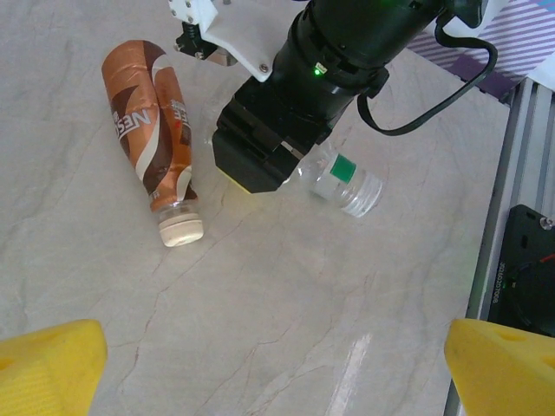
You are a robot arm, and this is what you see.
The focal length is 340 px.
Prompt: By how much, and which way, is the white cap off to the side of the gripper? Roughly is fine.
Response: left: 70 millimeters

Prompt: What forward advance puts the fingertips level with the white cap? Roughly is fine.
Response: ~155 millimeters

